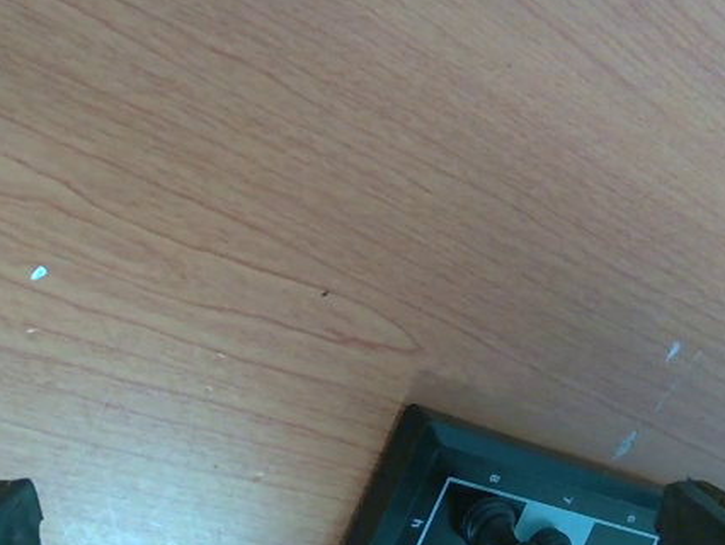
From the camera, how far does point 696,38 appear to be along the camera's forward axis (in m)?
0.220

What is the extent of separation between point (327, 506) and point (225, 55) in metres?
0.134

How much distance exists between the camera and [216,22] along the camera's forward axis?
0.164 m

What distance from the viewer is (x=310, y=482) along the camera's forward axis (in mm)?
200

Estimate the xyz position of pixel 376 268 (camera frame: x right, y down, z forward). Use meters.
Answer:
(0.004, -0.001, 0.194)

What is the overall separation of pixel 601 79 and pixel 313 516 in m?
0.162

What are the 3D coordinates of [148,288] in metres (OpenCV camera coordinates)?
(-0.055, 0.004, 0.171)

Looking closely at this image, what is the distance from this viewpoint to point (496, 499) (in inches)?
8.09

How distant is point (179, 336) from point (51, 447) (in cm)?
4.3

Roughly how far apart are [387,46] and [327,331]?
0.264 feet

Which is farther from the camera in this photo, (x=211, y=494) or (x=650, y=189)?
(x=650, y=189)

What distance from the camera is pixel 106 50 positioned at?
0.156 metres

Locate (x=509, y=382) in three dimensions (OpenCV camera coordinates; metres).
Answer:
(0.048, 0.036, 0.220)

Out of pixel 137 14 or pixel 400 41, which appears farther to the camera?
pixel 400 41

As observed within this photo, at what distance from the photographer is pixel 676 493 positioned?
0.090m

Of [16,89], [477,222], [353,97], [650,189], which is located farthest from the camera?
[650,189]

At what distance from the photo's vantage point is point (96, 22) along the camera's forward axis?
6.06 inches

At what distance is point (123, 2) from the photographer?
15.5 cm

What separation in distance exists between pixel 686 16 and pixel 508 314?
0.112m

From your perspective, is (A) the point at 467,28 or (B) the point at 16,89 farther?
(A) the point at 467,28

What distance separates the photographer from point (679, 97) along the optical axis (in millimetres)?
222

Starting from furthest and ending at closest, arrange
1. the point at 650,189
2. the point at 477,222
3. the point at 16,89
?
the point at 650,189
the point at 477,222
the point at 16,89

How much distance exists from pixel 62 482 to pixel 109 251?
0.208ft
